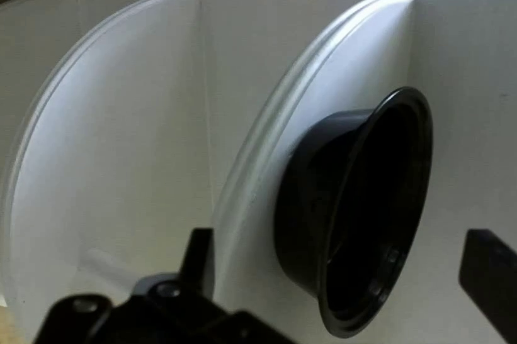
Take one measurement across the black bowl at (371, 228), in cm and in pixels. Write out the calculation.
Physical span ≈ 12.1 cm
Opposite edges: (319, 304), (379, 105)
Span in pixels = √((379 − 319)² + (304 − 105)²) = 208 px
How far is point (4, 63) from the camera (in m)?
0.62
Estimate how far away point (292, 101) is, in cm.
30.1
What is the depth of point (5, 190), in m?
0.44
